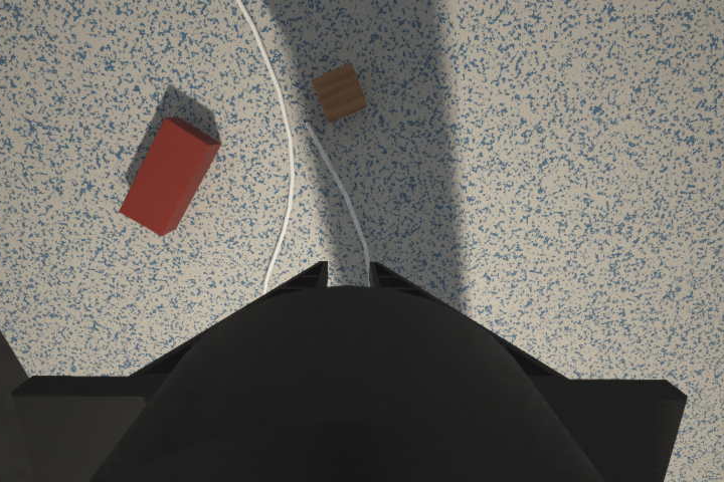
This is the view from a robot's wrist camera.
**Question:** gripper to the block at x=340, y=92 move?? left right up down fwd back
Measure in cm. Answer in JSON. Positive means right and down and forward.
**Answer:** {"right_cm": -0.5, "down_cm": -8.2, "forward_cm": 7.7}

**Question:** What is the remaining forward travel for the fingers to reach the block at x=169, y=176 in cm? Answer in JSON.
**Answer:** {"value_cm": 7.9}

**Question:** Determine the vertical component, in the gripper camera image, of the block at x=169, y=176's offset from the gripper's pointing line. Measure in cm. Answer in JSON. Use signs: + is down.
**Answer:** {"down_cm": -3.3}

**Question:** Does the point at x=446, y=254 sit on the left-hand side of the gripper in this picture? Answer in JSON.
**Answer:** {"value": false}

**Question:** Which side would I find the block at x=169, y=176 on relative to my fingers, left or right? Answer in JSON.
**Answer:** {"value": "left"}

**Question:** Advance the TCP 20 cm along its approach direction: would it remain short of the point at x=446, y=254? Answer in JSON.
**Answer:** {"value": false}

